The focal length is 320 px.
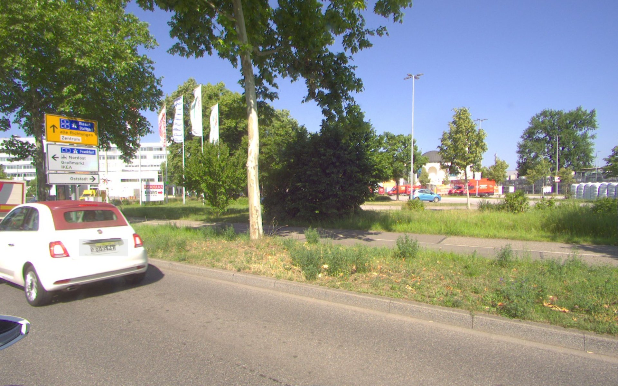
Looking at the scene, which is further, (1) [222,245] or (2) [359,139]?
(2) [359,139]

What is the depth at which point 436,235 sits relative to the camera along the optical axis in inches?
448

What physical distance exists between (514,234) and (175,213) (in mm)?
21426

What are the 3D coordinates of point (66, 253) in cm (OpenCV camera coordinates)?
(-345, 75, 449)

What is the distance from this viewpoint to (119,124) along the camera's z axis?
1602 cm

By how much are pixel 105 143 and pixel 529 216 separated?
21.8 metres

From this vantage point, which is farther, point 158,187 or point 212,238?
point 158,187

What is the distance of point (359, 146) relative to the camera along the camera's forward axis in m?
14.9

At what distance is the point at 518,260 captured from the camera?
6267 millimetres

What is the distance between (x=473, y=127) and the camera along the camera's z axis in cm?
1902

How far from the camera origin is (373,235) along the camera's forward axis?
11598 millimetres

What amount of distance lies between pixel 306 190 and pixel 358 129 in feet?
15.7

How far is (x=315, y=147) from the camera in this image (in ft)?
46.7

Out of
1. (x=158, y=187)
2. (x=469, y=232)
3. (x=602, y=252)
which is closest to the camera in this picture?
(x=602, y=252)

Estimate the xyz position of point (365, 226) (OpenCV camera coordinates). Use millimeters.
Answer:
(2319, 1112, 13177)

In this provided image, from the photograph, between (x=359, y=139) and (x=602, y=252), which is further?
(x=359, y=139)

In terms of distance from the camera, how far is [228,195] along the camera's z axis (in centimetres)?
2105

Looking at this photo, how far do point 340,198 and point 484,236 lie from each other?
6336 millimetres

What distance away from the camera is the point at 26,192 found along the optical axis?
35.1 ft

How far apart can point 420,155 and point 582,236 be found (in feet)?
91.9

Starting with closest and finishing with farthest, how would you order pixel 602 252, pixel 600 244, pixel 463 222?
pixel 602 252 → pixel 600 244 → pixel 463 222

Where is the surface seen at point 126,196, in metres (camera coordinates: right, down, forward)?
(-25.57, -0.38, 44.28)

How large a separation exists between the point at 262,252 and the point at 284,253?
56 centimetres
